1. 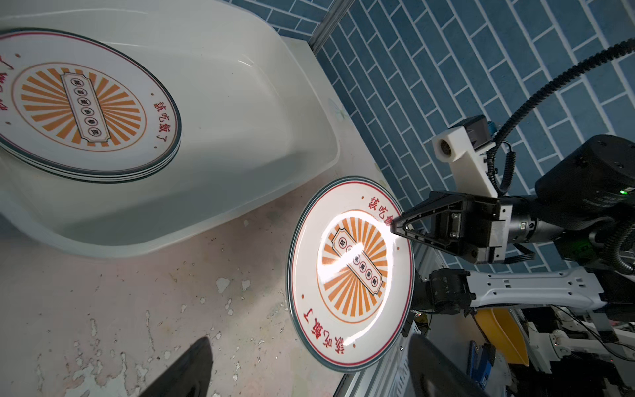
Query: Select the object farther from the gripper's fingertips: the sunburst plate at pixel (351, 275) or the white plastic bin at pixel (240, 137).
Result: The white plastic bin
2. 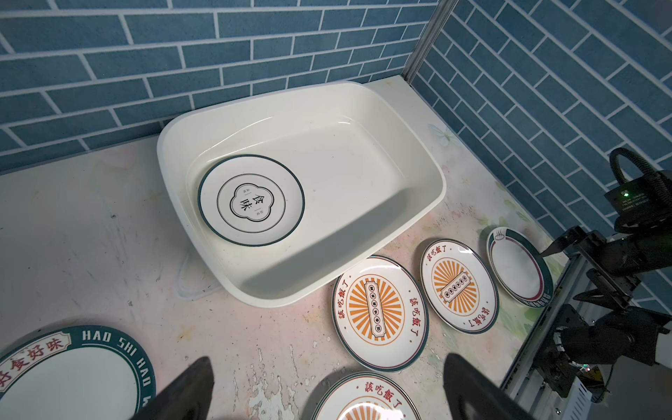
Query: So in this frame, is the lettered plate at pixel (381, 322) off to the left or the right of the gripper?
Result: Right
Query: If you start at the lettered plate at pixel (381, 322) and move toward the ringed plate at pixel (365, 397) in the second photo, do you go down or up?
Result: Down
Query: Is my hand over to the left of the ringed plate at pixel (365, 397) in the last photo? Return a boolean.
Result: True
